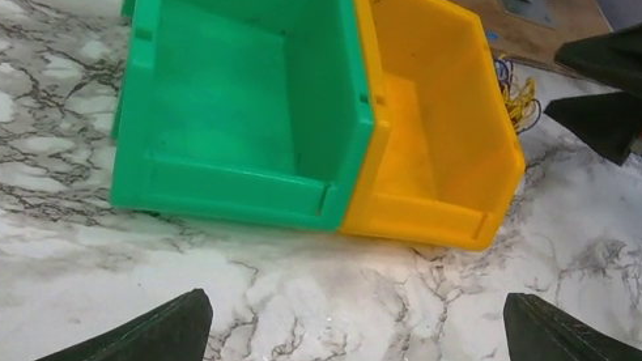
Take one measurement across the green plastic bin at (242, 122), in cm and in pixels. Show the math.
Physical size ≈ 12.2 cm
Edge pixels: (129, 62), (366, 81)
Size in the image = √((366 - 129)² + (81 - 62)²) = 238 px
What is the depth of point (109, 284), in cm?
24.4
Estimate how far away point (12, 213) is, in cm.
23.4
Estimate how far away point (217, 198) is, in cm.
25.7
